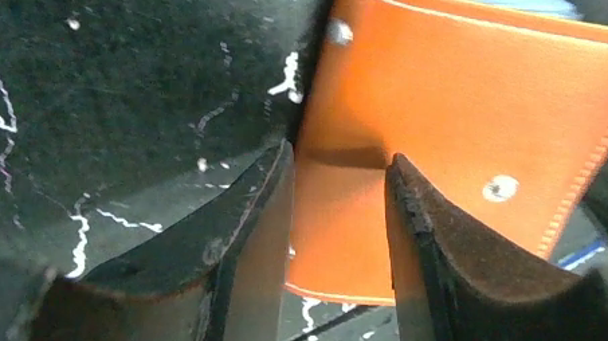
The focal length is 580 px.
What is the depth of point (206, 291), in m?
0.063
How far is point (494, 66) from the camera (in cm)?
13.6
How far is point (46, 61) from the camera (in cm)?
11.3
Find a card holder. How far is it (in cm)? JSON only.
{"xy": [482, 87], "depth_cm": 14.0}
